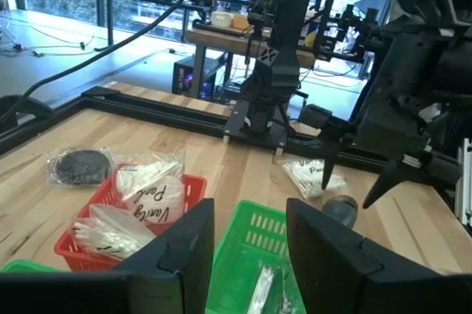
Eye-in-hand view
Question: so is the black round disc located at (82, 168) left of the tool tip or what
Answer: Yes

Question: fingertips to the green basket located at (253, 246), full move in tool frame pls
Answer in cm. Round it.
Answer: In the end effector's own frame, reaching the green basket located at (253, 246) takes a move of 2 cm right, 17 cm down and 21 cm forward.

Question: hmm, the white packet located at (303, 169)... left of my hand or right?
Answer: Going by the photo, right.

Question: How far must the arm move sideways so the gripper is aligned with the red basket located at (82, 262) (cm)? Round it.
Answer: That's 13 cm left.

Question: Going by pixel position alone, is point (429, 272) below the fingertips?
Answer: Yes.

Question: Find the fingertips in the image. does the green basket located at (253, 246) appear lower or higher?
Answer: In the image, the green basket located at (253, 246) appears lower than the fingertips.

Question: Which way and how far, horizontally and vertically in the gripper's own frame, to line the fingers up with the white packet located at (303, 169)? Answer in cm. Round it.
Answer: Aligning the claw with the white packet located at (303, 169) in the gripper frame takes 12 cm right and 13 cm down.

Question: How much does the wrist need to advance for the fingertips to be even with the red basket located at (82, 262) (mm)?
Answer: The red basket located at (82, 262) is 113 mm ahead.

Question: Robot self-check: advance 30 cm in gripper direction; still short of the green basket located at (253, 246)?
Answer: No

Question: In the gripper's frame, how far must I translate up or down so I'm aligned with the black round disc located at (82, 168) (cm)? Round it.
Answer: In the gripper's frame, the vertical correction needed to align with the black round disc located at (82, 168) is 11 cm down.

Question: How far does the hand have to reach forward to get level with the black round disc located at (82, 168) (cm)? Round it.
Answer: About 31 cm, forward only.

